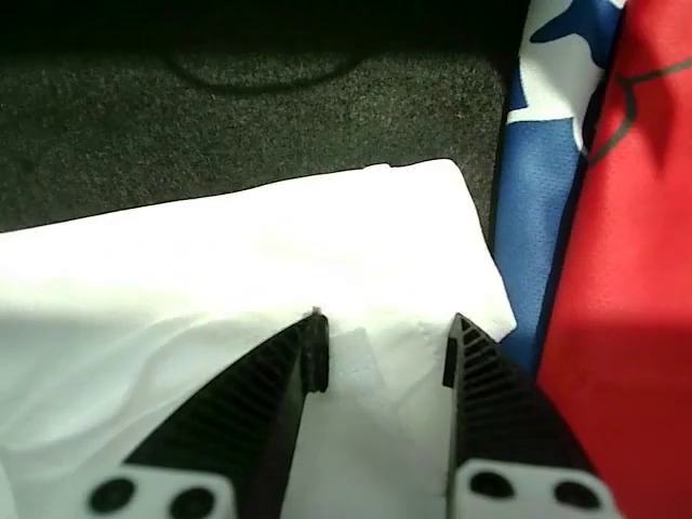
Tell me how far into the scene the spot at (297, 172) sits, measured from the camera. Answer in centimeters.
~16.2 centimeters
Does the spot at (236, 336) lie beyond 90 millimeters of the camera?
yes
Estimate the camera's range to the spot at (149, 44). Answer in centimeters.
~16.2 centimeters
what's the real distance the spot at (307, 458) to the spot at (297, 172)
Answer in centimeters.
~8.8 centimeters
